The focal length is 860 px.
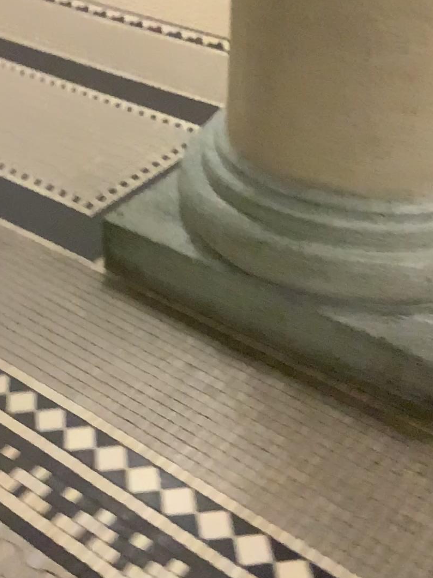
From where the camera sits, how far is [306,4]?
121cm

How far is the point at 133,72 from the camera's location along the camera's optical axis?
2400 millimetres

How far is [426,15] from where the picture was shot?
118 cm

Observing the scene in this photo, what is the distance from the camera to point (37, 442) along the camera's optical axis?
1283mm

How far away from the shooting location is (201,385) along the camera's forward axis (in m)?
1.40

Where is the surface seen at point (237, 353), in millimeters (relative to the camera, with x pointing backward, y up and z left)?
(-1465, -109, -36)

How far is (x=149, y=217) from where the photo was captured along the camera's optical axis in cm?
159

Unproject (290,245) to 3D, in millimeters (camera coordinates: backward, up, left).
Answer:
(-1383, 71, -119)

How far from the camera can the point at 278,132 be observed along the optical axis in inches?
53.8

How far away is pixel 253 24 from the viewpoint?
4.33 feet

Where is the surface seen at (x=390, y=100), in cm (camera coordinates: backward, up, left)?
(-126, 28, -26)

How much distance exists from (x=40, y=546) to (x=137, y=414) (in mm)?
268

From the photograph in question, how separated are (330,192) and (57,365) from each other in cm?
53

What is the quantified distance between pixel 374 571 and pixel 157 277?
65cm

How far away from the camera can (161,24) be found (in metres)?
2.71

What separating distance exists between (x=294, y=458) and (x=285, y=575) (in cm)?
20
